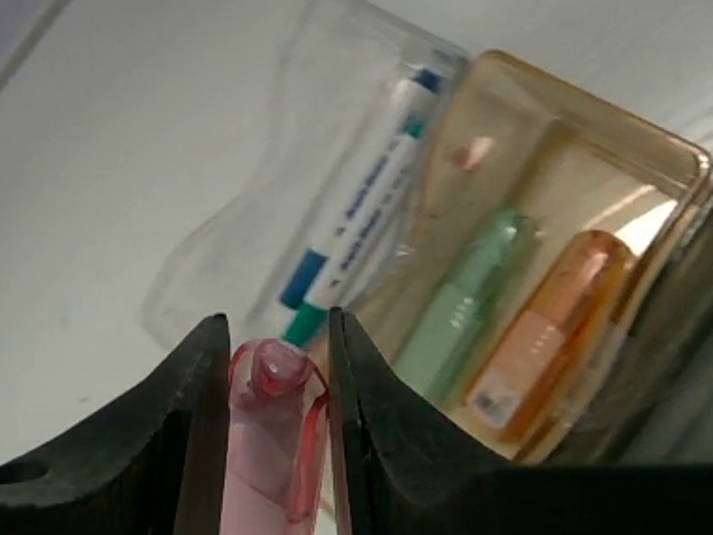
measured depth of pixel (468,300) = 29 cm
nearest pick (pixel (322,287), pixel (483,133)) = pixel (483,133)
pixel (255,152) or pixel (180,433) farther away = pixel (255,152)
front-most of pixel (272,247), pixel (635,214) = pixel (635,214)
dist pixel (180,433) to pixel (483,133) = 22 cm
